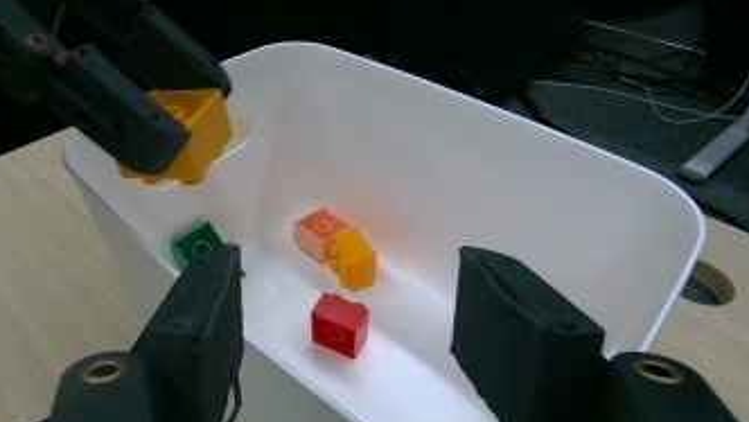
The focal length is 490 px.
[INFO] closer: the salmon brick at (321, 233) or the red brick at (339, 323): the red brick
[INFO] depth reading for the small yellow brick at (350, 256): 33.8 cm
[INFO] the small yellow brick at (350, 256) breadth: 3.5 cm
